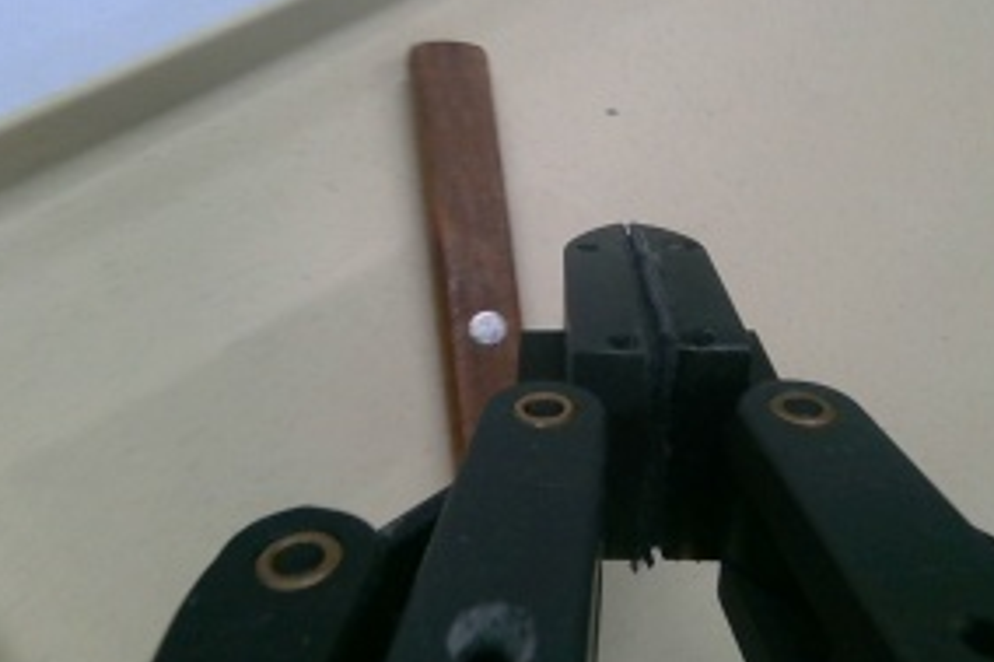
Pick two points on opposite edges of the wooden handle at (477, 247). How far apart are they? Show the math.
Physical span ≈ 1.5 cm
Endpoints: (430, 253), (510, 244)
Span in the image = √((510 − 430)² + (253 − 244)²) = 81 px
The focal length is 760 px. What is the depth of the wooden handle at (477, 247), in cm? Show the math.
Depth = focal length × physical span ÷ span in the image = 760 × 1.5 ÷ 81 = 14.1 cm
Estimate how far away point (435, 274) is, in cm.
14.0
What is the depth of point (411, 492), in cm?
12.6
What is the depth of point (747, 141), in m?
0.17
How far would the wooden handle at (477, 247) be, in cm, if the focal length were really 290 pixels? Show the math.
Depth = focal length × physical span ÷ span in the image = 290 × 1.5 ÷ 81 = 5.4 cm
